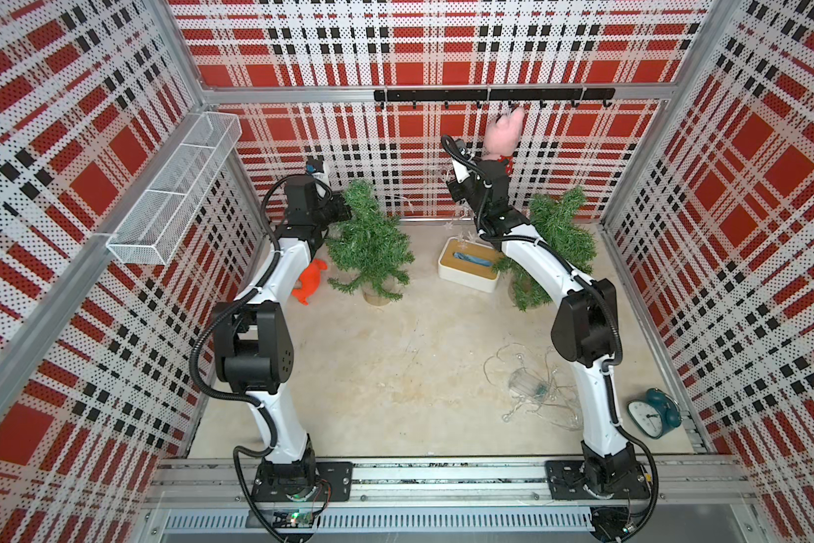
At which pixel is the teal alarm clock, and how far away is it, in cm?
(655, 414), 77.0 cm
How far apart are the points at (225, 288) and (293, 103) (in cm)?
55.4
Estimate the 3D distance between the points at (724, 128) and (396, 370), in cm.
93.1
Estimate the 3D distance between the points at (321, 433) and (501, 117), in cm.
86.9
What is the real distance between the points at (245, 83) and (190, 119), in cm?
15.7
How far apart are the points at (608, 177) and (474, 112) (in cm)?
50.2
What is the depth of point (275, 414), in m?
0.567
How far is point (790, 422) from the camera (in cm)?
66.0
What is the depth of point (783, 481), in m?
0.676
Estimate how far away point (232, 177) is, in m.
1.086
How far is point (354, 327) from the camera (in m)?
0.988
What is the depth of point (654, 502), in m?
0.692
